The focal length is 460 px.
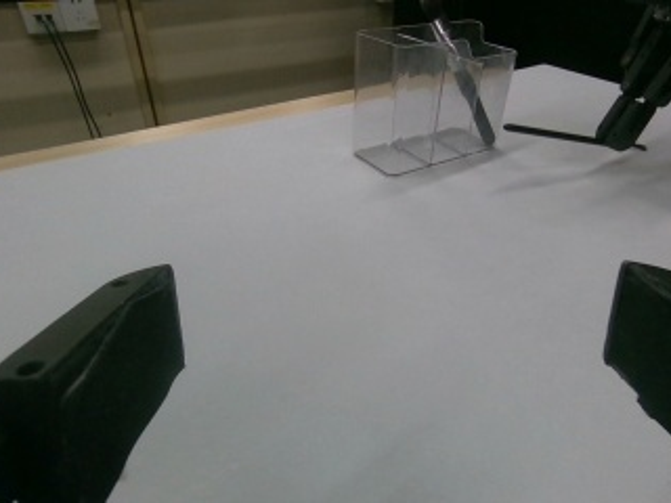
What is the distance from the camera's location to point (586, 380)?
0.206 meters

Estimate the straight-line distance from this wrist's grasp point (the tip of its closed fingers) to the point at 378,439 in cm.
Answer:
9.7

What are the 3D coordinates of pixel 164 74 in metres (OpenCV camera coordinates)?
(-0.516, -0.537, 1.388)

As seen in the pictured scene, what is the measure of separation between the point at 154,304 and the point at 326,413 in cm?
13.0

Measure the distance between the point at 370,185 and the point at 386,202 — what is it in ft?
0.089

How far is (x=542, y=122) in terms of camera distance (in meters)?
0.476

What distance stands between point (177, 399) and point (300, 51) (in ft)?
5.255

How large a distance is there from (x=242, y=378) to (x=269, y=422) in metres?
0.027

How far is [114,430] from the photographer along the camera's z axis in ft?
0.223

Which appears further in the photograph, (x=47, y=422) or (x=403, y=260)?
(x=403, y=260)

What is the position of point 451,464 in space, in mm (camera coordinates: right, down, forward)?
(45, 82, 174)

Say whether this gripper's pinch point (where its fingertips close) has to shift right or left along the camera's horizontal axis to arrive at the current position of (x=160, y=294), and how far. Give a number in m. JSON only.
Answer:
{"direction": "left", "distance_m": 0.044}

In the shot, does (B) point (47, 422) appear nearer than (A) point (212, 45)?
Yes

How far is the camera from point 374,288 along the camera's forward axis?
258 millimetres

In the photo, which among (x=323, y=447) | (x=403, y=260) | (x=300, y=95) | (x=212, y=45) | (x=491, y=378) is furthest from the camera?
(x=300, y=95)

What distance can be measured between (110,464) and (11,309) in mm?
221

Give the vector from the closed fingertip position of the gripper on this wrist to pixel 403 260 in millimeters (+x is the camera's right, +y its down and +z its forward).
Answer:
(29, -2, 166)

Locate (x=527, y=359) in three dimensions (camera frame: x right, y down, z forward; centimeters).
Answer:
(9.3, 5.2, 21.6)

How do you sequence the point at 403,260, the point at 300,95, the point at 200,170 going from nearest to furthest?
the point at 403,260 < the point at 200,170 < the point at 300,95

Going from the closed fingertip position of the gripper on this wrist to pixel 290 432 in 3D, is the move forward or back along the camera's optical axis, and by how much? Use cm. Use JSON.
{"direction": "forward", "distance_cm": 7.2}

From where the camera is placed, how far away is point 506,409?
193mm

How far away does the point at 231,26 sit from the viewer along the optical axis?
1431 mm

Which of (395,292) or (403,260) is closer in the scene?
(395,292)

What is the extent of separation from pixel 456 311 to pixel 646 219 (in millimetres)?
188

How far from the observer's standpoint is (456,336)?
0.229m

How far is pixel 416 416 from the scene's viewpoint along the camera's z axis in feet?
0.626

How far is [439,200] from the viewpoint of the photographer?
13.39 inches
